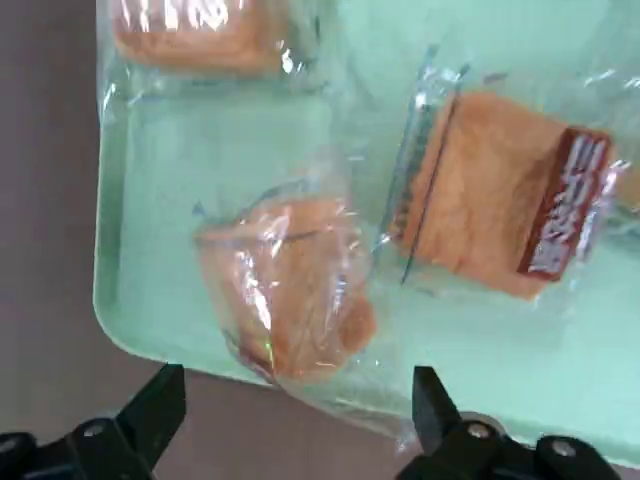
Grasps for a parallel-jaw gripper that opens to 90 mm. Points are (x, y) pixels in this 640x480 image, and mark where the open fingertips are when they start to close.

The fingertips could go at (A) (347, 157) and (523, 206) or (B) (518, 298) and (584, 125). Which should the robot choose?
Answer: B

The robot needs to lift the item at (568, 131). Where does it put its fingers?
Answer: [[410, 260], [482, 89]]

